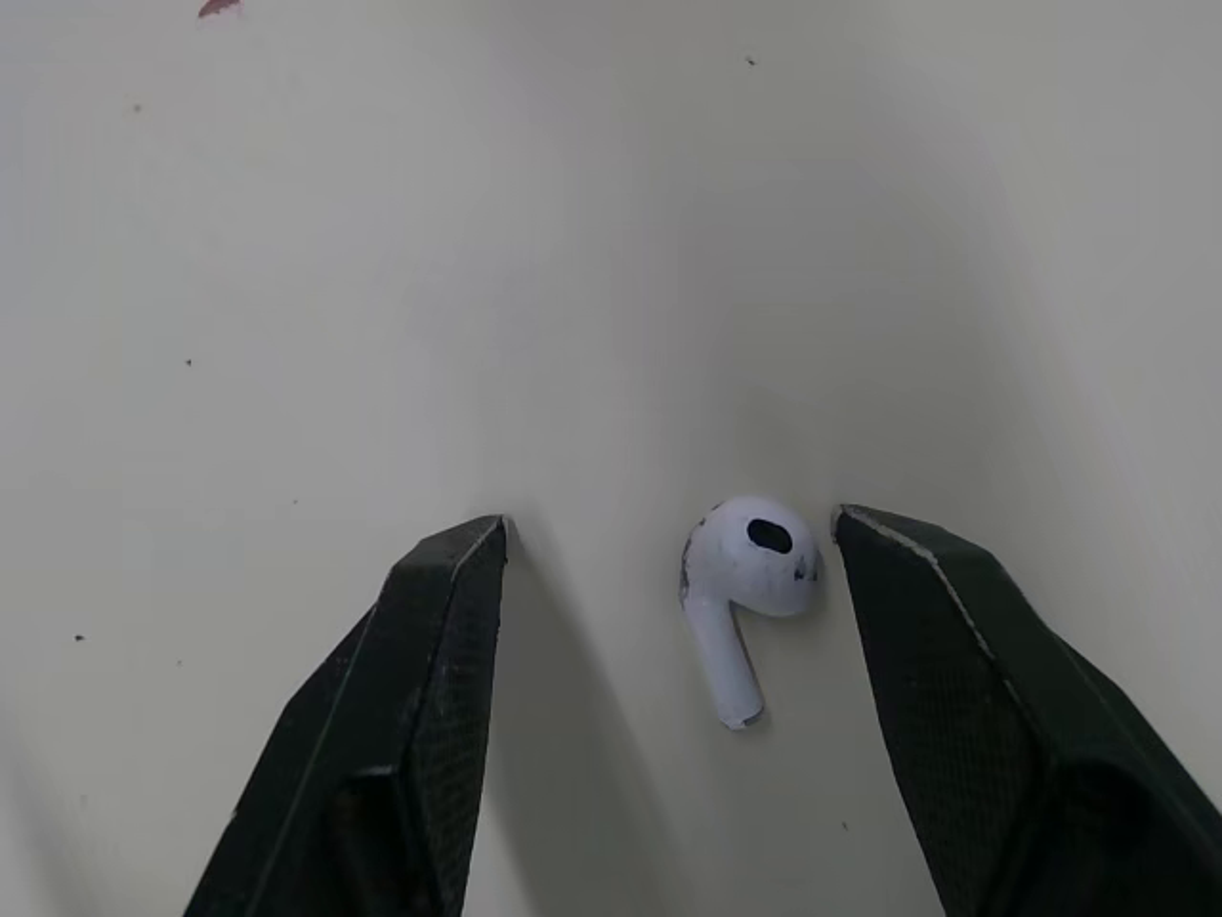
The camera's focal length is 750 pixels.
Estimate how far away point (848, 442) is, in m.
0.103
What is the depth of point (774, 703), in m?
0.101
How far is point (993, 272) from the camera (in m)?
0.104
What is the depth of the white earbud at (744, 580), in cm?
10.0
